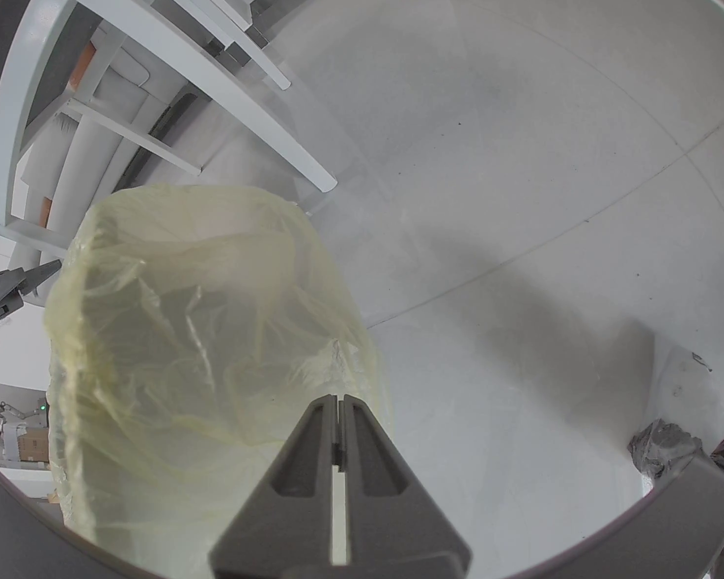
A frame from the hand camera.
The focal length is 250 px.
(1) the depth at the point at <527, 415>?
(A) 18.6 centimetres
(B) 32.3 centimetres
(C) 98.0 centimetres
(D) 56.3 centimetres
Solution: A
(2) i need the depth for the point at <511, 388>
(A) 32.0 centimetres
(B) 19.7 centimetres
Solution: B
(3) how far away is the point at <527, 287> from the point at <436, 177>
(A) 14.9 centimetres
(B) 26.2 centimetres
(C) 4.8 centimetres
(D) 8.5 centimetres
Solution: A
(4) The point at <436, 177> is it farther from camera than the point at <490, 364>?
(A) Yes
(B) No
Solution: A
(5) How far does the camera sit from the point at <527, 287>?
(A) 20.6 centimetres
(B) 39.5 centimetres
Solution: A
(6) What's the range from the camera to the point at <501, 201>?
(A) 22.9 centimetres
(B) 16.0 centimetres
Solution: A
